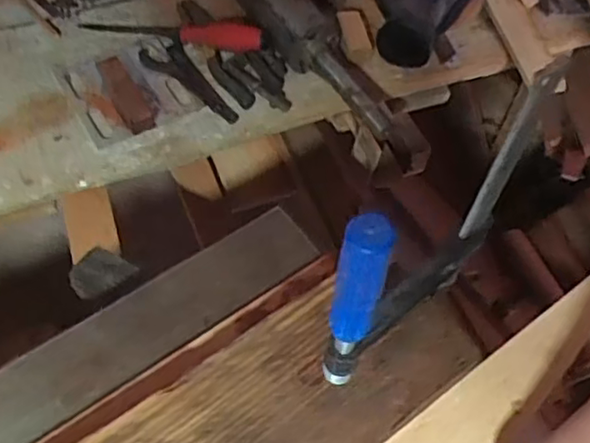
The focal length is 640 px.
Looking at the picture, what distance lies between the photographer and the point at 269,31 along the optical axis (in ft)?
2.647

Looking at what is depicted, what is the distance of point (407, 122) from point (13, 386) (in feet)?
2.047

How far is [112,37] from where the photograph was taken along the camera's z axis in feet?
2.683

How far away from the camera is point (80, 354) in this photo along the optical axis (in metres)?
0.509

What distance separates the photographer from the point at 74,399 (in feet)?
1.601

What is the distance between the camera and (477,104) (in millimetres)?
1419

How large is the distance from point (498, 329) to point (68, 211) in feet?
2.954

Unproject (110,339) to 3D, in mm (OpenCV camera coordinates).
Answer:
(-150, 96, 517)

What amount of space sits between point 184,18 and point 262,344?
55.3cm

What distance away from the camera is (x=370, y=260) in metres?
0.304

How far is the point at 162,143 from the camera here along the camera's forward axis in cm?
74.8

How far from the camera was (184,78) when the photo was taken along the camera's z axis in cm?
80.0

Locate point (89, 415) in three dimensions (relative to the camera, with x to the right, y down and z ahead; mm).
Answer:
(-152, 143, 471)

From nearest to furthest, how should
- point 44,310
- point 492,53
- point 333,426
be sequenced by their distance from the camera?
point 333,426
point 492,53
point 44,310

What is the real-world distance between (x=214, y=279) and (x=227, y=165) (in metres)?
0.422

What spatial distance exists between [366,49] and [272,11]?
12.9cm

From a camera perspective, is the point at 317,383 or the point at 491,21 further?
the point at 491,21

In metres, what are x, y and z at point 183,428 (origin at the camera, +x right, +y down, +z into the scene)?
(-0.074, 0.137, 0.424)

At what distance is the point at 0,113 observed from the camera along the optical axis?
74.5 centimetres

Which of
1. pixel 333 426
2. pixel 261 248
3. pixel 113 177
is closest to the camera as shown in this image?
pixel 333 426

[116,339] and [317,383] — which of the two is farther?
[116,339]

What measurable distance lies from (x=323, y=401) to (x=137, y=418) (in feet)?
0.414
